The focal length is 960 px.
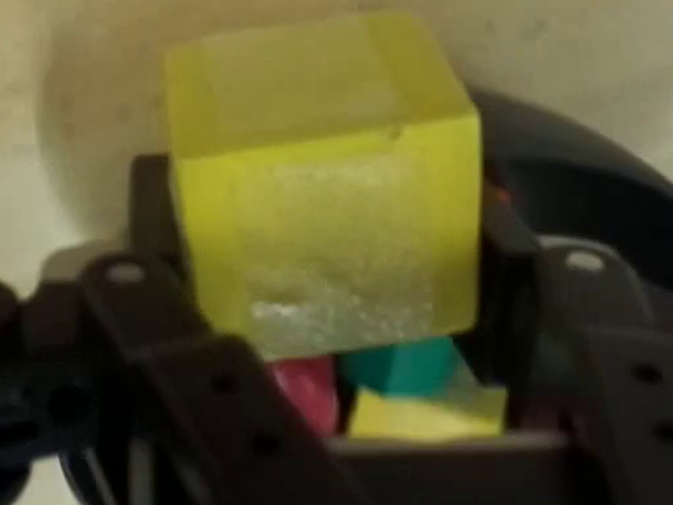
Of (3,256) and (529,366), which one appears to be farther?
(3,256)

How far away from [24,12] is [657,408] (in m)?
0.18

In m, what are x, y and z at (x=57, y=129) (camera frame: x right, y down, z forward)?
(-0.074, -0.032, 0.245)

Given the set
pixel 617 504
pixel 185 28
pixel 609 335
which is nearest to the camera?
pixel 617 504

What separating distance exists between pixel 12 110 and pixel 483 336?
0.14 metres

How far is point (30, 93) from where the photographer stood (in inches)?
9.36

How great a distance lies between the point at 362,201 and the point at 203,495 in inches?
2.18

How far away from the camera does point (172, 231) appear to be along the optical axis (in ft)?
0.45

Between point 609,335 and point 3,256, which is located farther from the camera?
point 3,256

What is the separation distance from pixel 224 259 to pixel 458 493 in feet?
0.16

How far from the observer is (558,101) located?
10.68 inches

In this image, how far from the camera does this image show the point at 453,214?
135 millimetres

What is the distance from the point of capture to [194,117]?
0.427 feet

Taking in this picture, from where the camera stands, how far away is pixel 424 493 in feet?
0.31

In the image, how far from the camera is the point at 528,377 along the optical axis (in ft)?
0.46

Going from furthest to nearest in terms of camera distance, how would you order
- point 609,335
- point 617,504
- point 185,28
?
point 185,28 → point 609,335 → point 617,504

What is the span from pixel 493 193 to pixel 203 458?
89 millimetres

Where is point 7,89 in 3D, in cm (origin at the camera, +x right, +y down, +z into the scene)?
(-8.4, -4.2, 23.6)

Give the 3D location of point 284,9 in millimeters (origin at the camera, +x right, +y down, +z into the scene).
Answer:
(-13, -60, 238)

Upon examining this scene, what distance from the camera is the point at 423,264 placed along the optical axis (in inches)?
5.42

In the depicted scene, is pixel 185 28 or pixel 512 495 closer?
pixel 512 495

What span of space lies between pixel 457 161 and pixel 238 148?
0.096ft

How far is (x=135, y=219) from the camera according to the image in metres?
0.14
